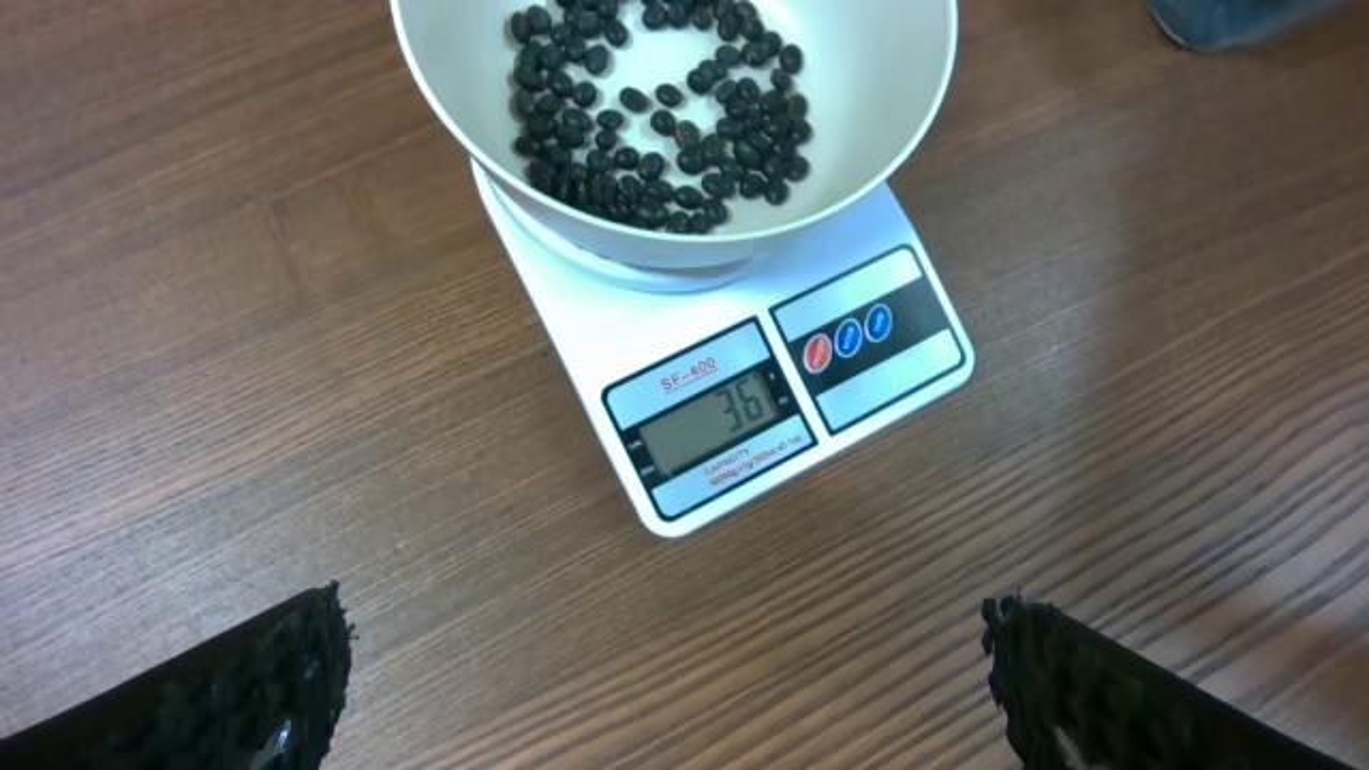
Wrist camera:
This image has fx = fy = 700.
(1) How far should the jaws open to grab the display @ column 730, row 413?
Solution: 2.0 centimetres
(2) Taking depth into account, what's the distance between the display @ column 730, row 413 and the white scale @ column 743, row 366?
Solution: 1.9 centimetres
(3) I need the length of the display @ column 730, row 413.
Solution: 5.0 centimetres
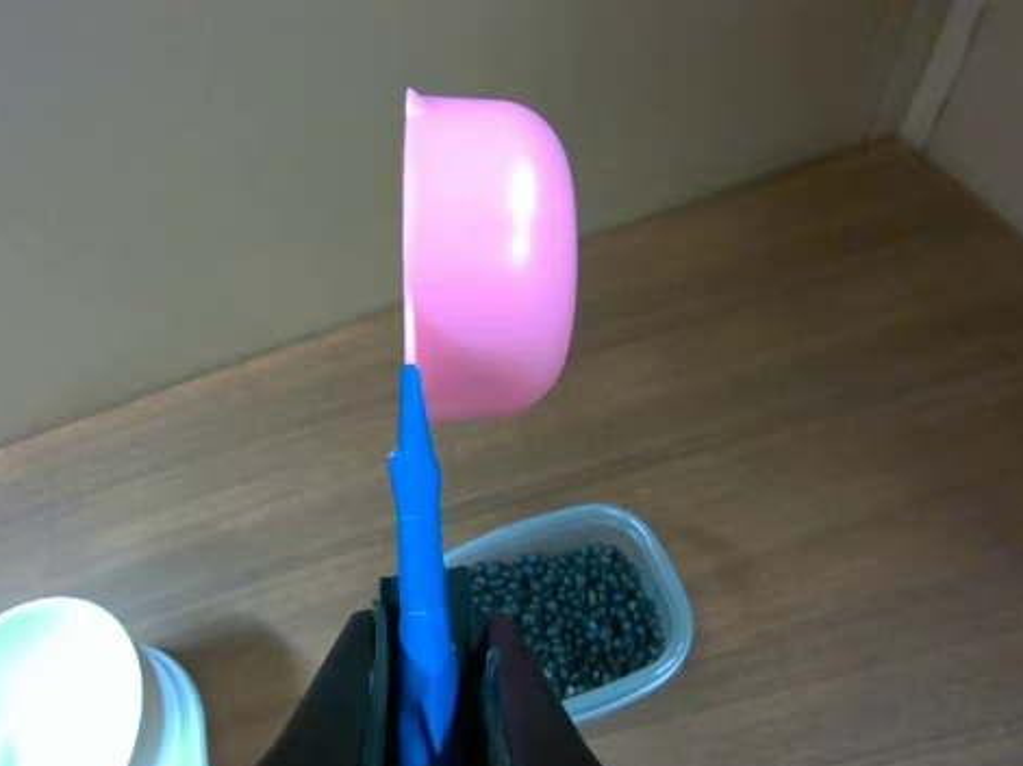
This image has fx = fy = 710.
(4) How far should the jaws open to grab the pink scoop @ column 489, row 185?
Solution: 3.4 centimetres
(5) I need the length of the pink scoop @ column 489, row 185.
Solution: 6.6 centimetres
